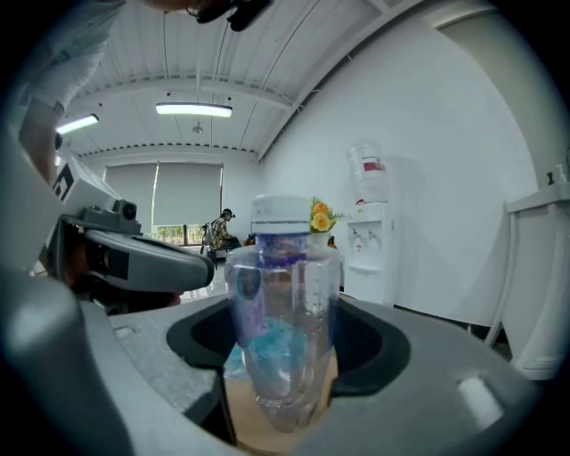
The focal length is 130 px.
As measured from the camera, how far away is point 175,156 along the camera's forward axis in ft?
8.856

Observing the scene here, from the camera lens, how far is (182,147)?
266.1 centimetres

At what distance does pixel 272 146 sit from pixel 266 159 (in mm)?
463

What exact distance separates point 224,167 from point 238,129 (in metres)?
1.117

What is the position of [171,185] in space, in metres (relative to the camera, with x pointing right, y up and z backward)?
(-2.896, 1.090, -2.742)

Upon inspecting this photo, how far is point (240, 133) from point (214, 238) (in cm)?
246.3

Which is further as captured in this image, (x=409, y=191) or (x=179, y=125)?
(x=179, y=125)

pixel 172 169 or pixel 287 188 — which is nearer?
pixel 287 188

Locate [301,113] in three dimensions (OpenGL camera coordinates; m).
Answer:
(0.279, 1.996, -1.913)

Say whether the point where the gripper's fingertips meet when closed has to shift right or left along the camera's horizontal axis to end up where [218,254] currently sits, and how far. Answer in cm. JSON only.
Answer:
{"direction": "left", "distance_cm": 167.3}

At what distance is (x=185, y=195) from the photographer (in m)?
2.922

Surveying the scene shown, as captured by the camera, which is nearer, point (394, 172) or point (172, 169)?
point (394, 172)

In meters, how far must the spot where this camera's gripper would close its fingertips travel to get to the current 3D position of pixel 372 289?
0.895

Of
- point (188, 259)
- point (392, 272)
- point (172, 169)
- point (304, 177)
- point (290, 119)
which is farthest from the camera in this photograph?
point (172, 169)

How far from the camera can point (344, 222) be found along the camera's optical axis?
131.2 cm

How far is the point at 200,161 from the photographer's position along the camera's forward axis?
3.048 m

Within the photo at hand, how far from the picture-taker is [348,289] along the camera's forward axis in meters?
0.883

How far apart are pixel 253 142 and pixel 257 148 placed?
29.1cm

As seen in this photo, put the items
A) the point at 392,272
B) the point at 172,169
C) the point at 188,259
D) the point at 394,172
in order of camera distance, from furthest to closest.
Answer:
the point at 172,169 > the point at 394,172 > the point at 392,272 > the point at 188,259

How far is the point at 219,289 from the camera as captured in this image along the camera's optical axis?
175.1 cm

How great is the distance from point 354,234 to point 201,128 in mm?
2924

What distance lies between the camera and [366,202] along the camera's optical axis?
84.5 centimetres

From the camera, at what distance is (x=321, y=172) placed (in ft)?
5.242

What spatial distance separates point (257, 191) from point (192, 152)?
2.055m

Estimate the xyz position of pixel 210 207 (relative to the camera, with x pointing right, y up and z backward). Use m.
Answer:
(-1.940, 0.557, -3.216)

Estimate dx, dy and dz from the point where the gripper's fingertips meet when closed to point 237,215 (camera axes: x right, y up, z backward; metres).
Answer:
(-1.251, 0.381, -3.300)

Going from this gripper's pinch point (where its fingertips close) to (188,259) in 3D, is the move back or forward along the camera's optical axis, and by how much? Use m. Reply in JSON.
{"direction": "back", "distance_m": 0.020}
